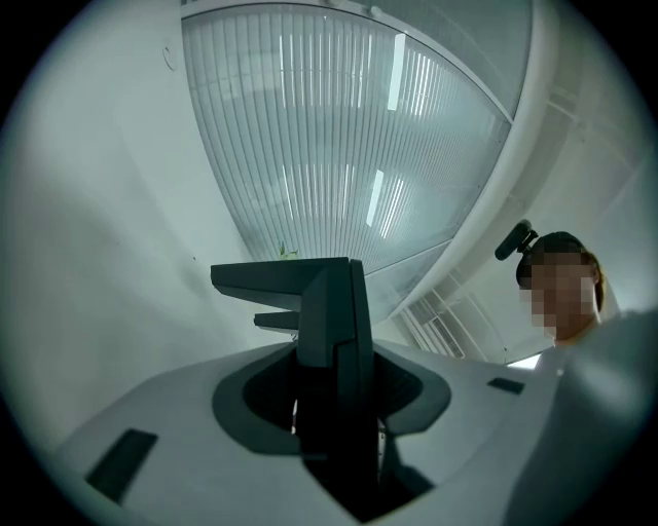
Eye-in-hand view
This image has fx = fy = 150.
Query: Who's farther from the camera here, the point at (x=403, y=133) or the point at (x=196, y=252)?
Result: the point at (x=403, y=133)
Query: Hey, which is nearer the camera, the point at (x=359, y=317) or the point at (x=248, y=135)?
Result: the point at (x=359, y=317)
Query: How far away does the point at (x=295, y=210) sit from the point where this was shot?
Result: about 46.9 cm
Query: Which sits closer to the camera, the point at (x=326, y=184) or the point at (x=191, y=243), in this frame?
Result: the point at (x=191, y=243)
